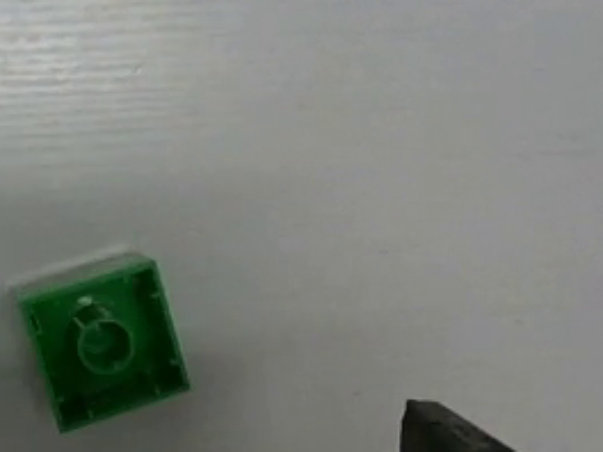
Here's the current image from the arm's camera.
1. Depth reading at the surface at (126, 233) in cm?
21.8
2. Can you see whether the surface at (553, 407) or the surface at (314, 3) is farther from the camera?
surface at (553, 407)
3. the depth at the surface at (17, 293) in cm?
20.9
